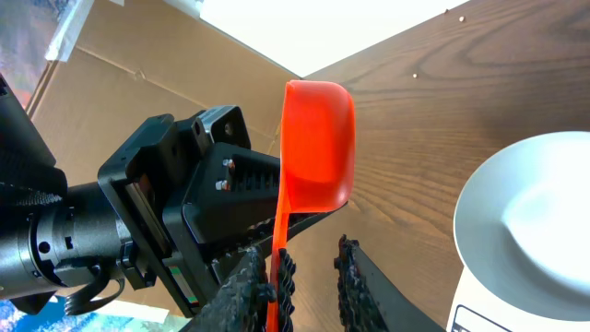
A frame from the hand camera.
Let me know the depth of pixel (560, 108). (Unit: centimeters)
27.9 cm
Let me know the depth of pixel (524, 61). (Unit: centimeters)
32.8 cm
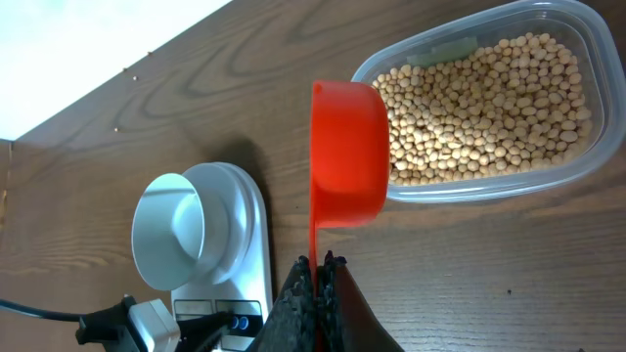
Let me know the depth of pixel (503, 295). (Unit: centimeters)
23.9 cm
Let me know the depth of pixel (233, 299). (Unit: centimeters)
34.6 cm
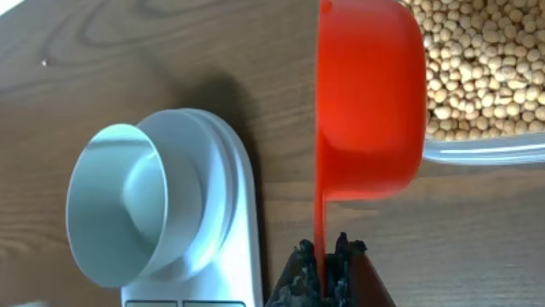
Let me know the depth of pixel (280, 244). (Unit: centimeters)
35.0 cm
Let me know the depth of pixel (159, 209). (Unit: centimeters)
38.1 cm
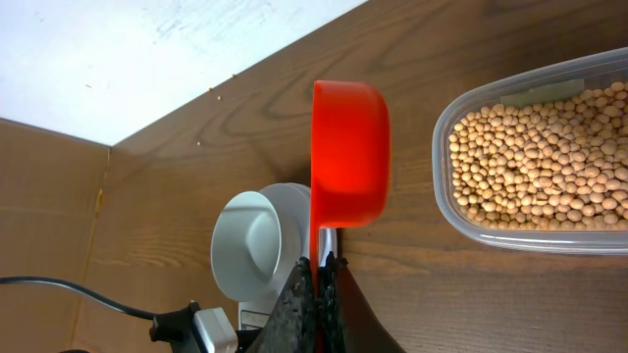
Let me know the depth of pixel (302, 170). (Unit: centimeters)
43.4 cm
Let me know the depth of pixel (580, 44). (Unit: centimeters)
26.3 cm
